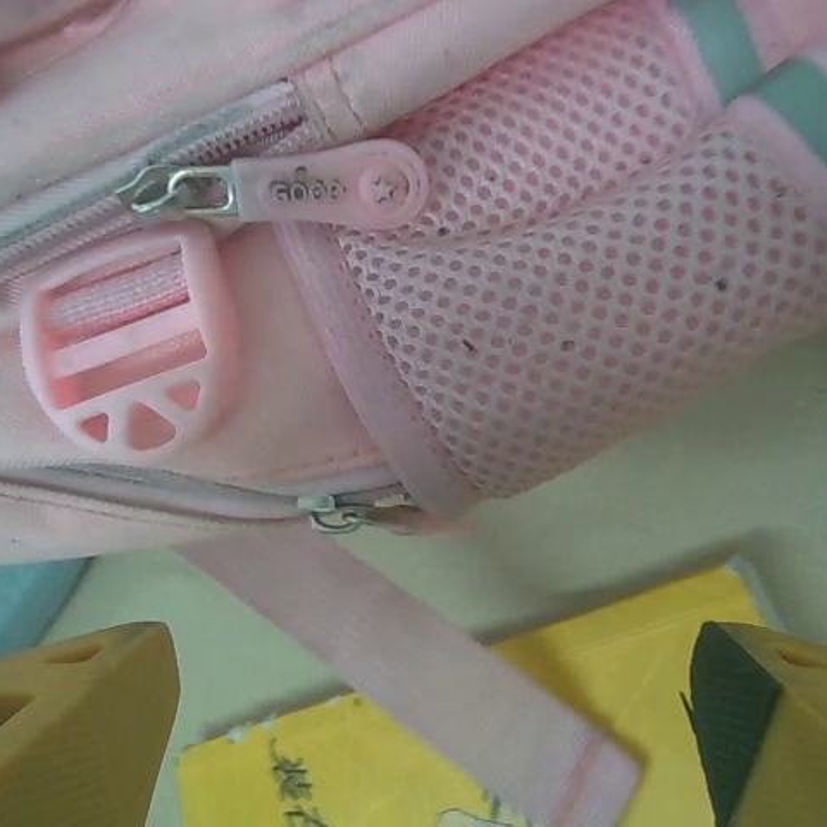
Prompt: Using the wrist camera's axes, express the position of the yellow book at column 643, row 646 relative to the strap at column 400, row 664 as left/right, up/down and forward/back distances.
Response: Right 56mm, then up 6mm, then back 5mm

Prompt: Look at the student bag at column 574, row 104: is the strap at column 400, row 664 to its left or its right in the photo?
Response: Left

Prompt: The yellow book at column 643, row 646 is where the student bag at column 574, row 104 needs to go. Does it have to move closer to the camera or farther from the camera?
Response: Farther

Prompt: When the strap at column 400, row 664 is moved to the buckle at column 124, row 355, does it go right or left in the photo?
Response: Left

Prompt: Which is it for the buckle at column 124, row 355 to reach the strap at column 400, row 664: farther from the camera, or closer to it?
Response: Farther

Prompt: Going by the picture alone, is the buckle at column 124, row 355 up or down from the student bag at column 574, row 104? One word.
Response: Down

